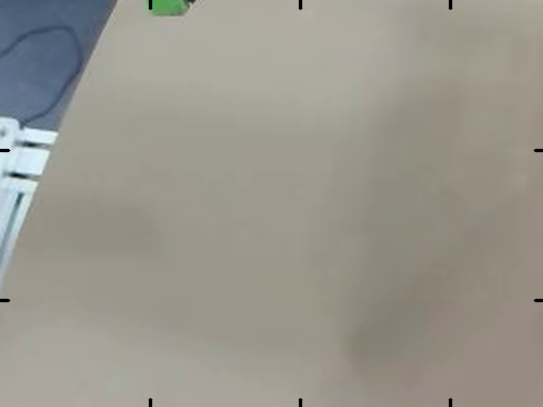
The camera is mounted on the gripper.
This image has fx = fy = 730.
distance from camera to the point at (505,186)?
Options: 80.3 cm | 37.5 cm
37.5 cm
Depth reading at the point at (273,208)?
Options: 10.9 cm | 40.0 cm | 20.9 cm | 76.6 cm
40.0 cm
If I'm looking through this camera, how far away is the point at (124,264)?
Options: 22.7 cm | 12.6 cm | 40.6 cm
40.6 cm
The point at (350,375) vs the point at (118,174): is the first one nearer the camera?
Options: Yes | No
Yes
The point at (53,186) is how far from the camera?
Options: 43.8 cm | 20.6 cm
43.8 cm
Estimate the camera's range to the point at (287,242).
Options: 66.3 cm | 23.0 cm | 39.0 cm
39.0 cm
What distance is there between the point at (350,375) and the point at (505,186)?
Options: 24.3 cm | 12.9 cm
12.9 cm
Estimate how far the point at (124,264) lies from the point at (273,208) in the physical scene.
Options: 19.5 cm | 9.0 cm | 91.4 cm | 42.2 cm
9.0 cm
